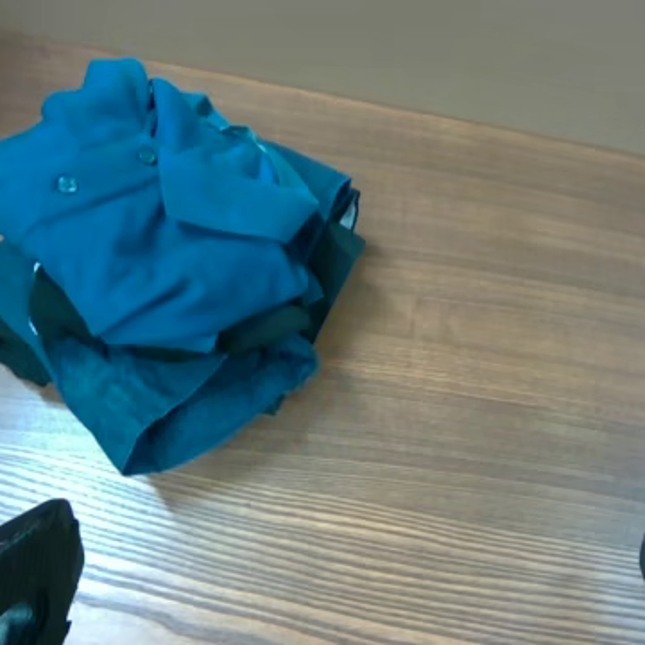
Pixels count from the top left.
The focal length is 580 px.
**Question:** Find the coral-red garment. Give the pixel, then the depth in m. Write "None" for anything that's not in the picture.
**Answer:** None

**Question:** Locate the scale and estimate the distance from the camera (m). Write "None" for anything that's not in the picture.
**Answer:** None

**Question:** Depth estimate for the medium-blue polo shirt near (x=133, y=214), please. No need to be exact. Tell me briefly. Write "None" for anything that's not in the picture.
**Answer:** The medium-blue polo shirt near (x=133, y=214) sits 0.39 meters from the camera.

